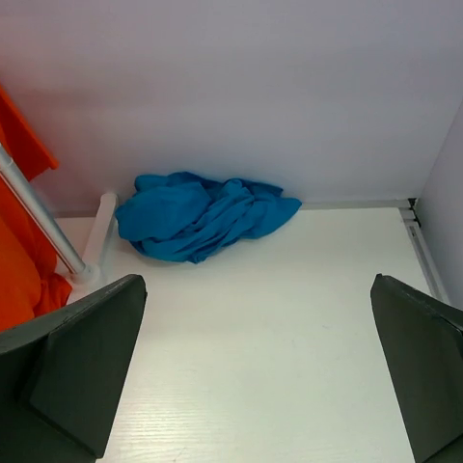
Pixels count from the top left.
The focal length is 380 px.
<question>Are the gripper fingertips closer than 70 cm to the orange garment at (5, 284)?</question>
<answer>yep</answer>
